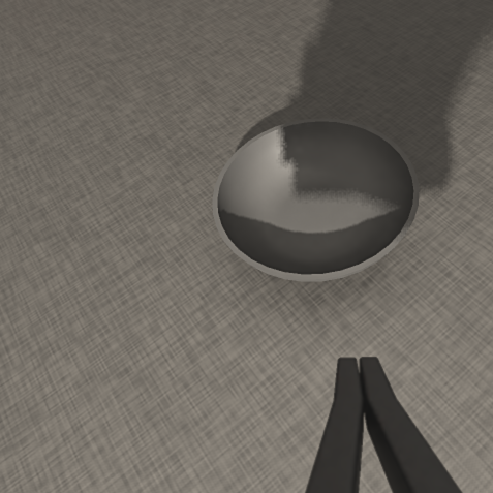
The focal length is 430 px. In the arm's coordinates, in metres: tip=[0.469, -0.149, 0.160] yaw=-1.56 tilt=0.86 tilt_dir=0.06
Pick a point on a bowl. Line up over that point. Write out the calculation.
Bowl: pixel (315, 199)
Where the gripper would land if it went straight down: (356, 430)
Gap right in the picture ≈ -0.016 m
Gap up in the picture ≈ 0.136 m
Picture right, in the arm's axes = (cos(yaw), sin(yaw)) = (cos(-1.56), sin(-1.56)) = (0.011, -1.000)
Picture up, in the arm's axes = (-sin(yaw), cos(yaw)) = (1.000, 0.011)
Move = gap right × picture right + gap up × picture up = -0.016 × (0.011, -1.000) + 0.136 × (1.000, 0.011) = (0.136, 0.017) m
Goal = tip + move = (0.469, -0.149) + (0.136, 0.017) = (0.605, -0.132) m
Length of the move = √(0.136² + 0.017²) = 0.137 m
Lined up to begin with (within 0.02 m)? 0.137 ≥ 0.02, so no
